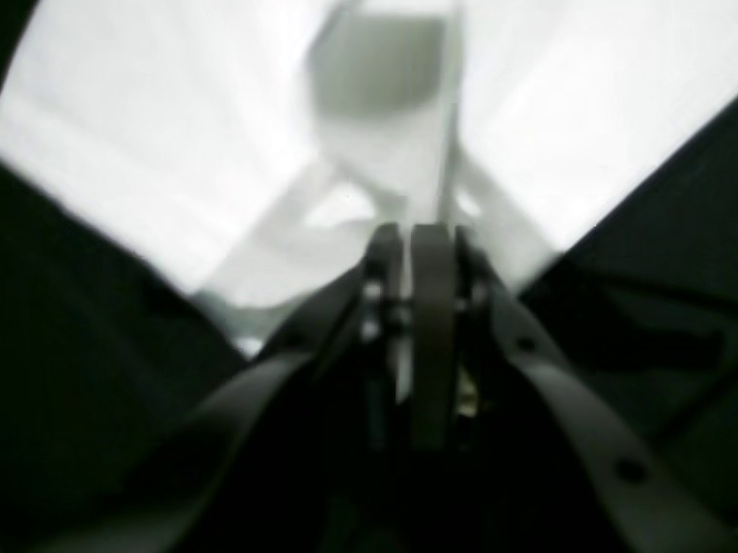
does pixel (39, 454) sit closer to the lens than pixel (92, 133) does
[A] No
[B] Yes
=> [A] No
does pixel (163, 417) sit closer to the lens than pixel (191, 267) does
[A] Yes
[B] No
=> [B] No
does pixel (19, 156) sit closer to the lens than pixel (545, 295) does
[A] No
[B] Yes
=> [A] No
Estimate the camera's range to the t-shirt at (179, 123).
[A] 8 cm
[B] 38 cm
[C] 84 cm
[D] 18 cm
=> [D] 18 cm
